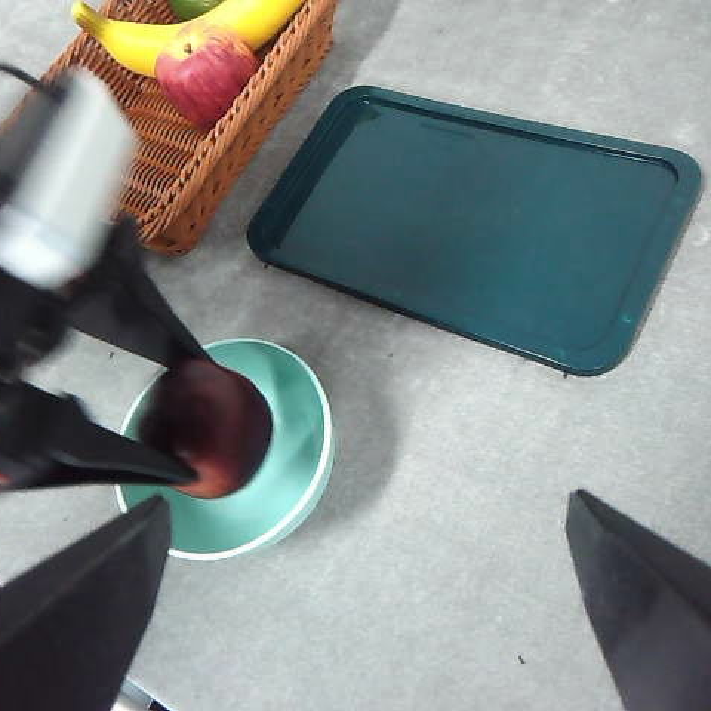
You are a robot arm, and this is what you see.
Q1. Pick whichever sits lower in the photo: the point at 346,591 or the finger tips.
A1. the point at 346,591

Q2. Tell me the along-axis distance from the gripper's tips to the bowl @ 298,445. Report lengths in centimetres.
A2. about 23 cm

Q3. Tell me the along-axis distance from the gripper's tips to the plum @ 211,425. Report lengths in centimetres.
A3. about 17 cm

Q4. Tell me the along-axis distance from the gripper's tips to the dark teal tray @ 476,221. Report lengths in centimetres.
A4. about 33 cm

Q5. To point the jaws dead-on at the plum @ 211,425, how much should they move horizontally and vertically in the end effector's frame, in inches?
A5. left by 3 in, down by 3 in

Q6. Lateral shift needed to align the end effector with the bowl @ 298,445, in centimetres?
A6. left by 4 cm

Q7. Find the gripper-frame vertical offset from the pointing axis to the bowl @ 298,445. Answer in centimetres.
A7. down by 12 cm

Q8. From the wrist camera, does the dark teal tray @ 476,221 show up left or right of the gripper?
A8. right

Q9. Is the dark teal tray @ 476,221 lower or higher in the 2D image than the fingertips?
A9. higher

